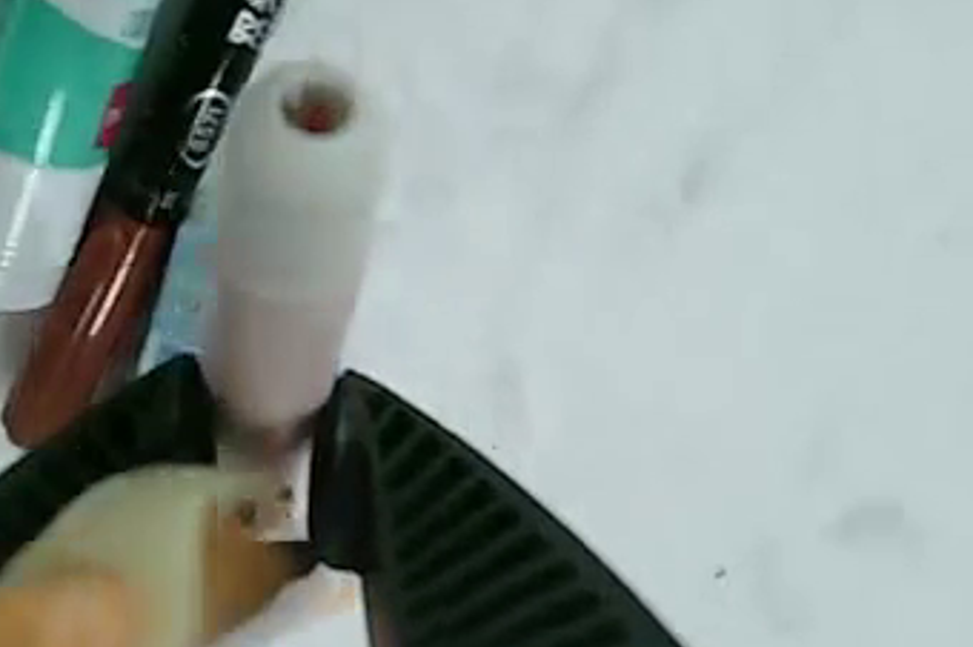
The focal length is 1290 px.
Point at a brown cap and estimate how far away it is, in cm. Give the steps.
Pixel: (115, 273)
Edges: (49, 314), (126, 351)
Apparent size = sqrt((126 - 49)^2 + (351 - 314)^2) = 85 px
Real size: about 1.2 cm
Depth = focal length * real size / apparent size = 1290 * 1.2 / 85 = 18.2 cm
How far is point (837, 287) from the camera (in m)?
0.183
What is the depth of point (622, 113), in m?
0.172
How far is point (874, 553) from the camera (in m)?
0.201
